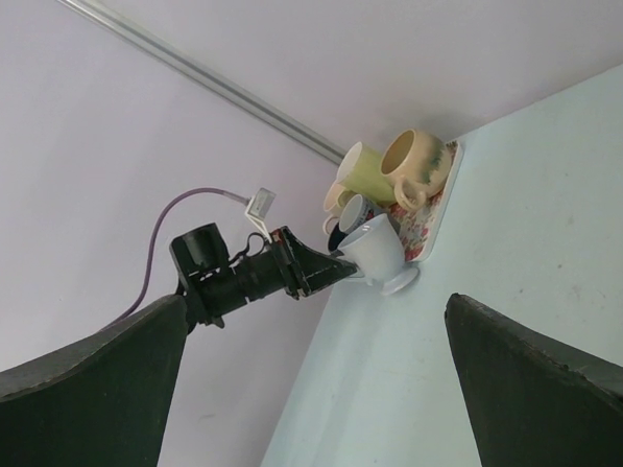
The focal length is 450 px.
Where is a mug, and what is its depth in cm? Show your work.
Pixel: (370, 248)
Opposite edges: (358, 227), (395, 292)
Span in the image = √((395 − 358)² + (292 − 227)²) = 75 px
True span ≈ 10.9 cm
Distance = focal length × true span ÷ span in the image = 450 × 10.9 ÷ 75 = 65.4 cm
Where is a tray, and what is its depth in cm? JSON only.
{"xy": [420, 224], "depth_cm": 71.5}
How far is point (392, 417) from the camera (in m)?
0.56
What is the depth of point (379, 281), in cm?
65.6
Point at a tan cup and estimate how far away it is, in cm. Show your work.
Pixel: (416, 161)
Opposite edges: (394, 188), (441, 141)
Span in the image = √((441 − 394)² + (188 − 141)²) = 66 px
True span ≈ 10.3 cm
Distance = focal length × true span ÷ span in the image = 450 × 10.3 ÷ 66 = 70.2 cm
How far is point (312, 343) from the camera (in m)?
0.88
